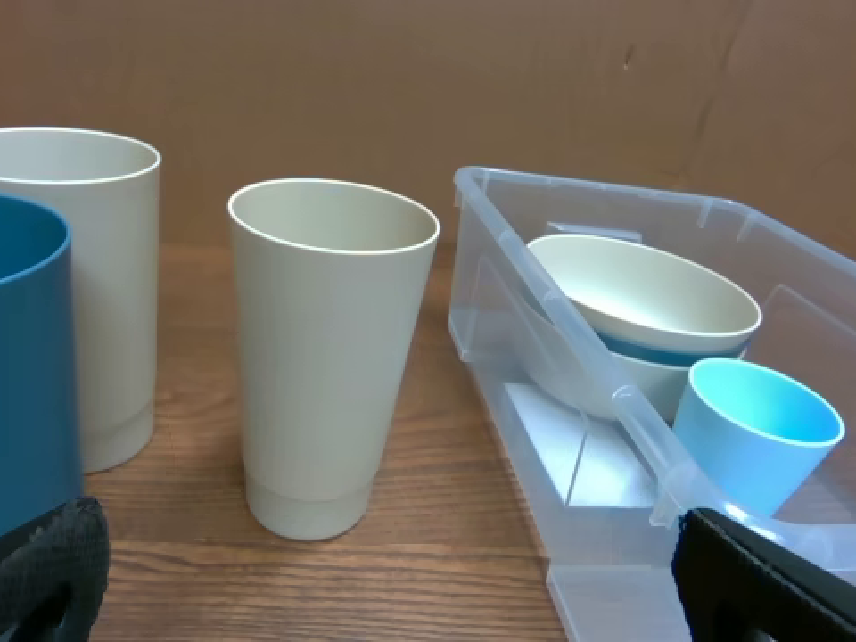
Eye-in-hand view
If the gripper moves 20 centimeters in the direction it points, is it still short of the bowl at column 641, row 288, or not? Answer yes or no.
Answer: Yes.
Estimate how far the bowl at column 641, row 288 sits to the left or right of the gripper tips. In cm, please. Round it. Answer in a sentence.
Answer: Seen from the wrist camera, the bowl at column 641, row 288 is offset from the fingertips by 21 centimeters right.
